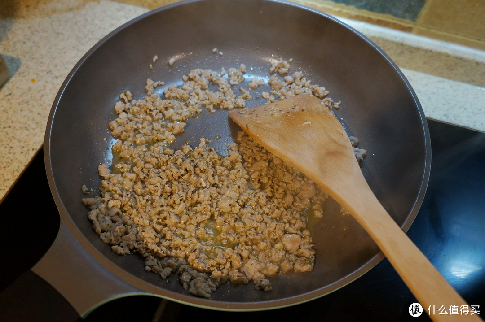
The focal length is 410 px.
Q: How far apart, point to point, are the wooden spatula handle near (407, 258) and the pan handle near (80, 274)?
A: 21.8 cm
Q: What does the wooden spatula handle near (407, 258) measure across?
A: 2.1 cm
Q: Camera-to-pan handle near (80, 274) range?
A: 26.8 cm
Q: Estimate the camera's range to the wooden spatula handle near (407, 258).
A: 28.2 cm
